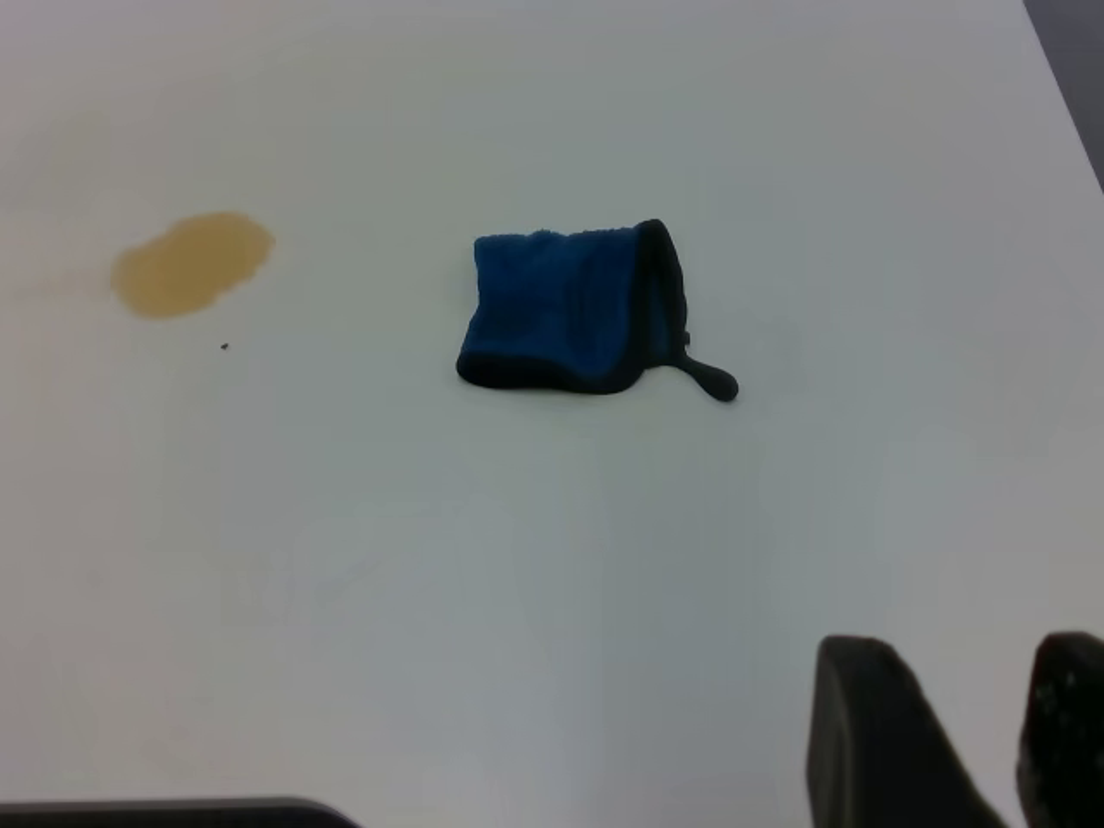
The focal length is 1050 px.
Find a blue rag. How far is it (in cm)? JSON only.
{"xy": [571, 309], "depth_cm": 57.6}
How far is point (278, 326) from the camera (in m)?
0.593
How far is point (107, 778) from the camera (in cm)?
45.9
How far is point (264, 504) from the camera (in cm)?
53.0
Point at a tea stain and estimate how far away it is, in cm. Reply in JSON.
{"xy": [192, 263], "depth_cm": 62.0}
